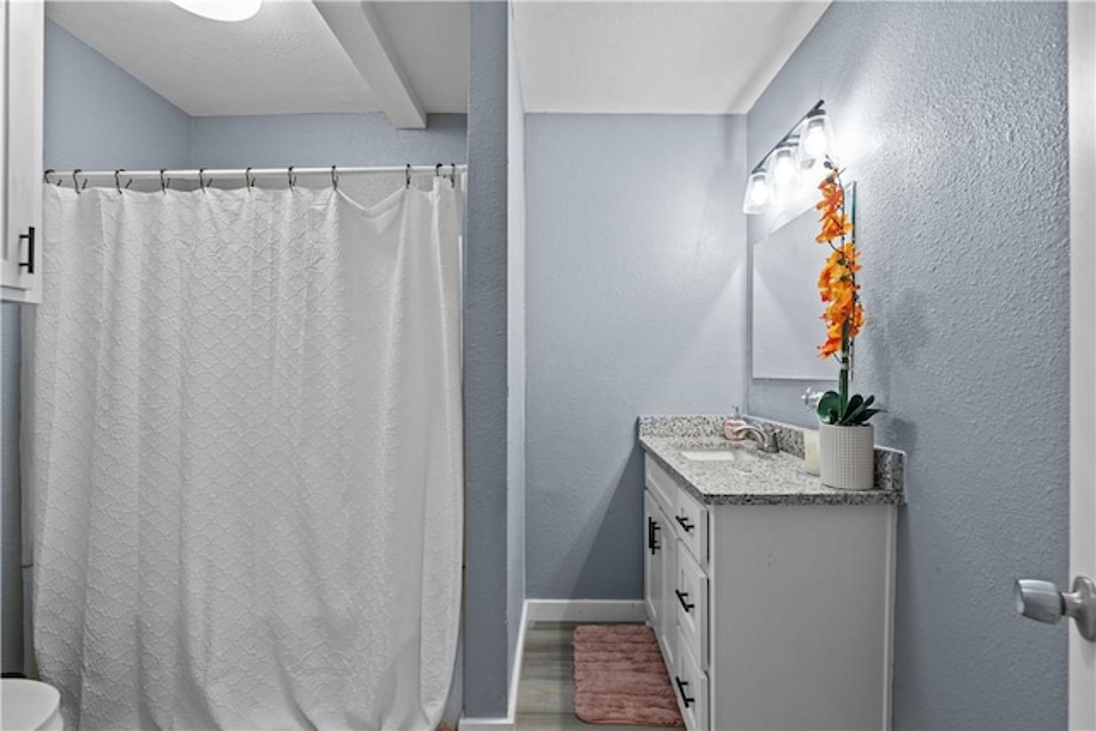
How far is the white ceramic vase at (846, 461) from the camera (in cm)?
176.9
